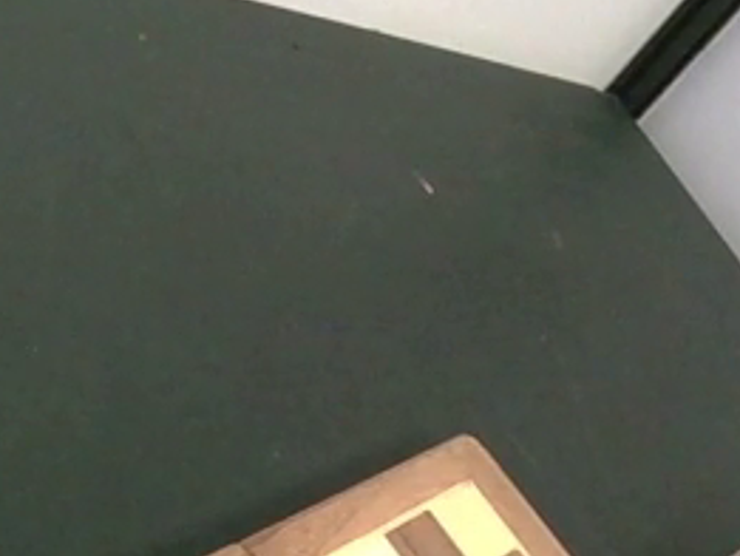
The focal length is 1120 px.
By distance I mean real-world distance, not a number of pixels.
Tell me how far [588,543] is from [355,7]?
0.408 metres

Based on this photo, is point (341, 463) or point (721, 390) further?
point (721, 390)

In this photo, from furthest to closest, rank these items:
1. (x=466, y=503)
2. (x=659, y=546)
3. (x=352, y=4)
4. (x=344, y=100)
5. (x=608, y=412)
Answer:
(x=352, y=4) > (x=344, y=100) > (x=608, y=412) > (x=659, y=546) > (x=466, y=503)

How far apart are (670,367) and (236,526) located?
360mm

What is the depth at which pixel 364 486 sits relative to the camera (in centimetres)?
41.0

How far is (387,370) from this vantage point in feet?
1.678

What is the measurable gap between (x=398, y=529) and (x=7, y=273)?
17.6 centimetres

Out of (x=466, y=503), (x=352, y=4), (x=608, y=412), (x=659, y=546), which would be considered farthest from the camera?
(x=352, y=4)

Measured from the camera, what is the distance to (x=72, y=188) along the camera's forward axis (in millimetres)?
476

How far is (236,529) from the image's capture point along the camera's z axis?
15.54 inches

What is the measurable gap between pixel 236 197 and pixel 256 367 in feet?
0.359

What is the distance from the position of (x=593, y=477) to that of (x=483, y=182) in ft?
0.727

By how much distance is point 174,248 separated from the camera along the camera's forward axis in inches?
19.20

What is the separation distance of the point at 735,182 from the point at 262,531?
2.165ft

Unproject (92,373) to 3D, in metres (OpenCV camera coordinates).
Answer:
(-0.104, 0.036, 0.410)

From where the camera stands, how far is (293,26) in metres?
0.701

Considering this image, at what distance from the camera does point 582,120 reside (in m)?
0.861

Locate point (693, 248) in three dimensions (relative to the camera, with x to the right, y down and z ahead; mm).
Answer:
(231, -19, 814)

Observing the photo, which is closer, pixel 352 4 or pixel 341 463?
pixel 341 463

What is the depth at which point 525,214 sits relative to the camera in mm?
701

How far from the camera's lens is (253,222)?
0.534 meters

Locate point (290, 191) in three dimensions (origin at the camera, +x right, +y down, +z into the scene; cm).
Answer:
(-4.0, -4.2, 57.0)
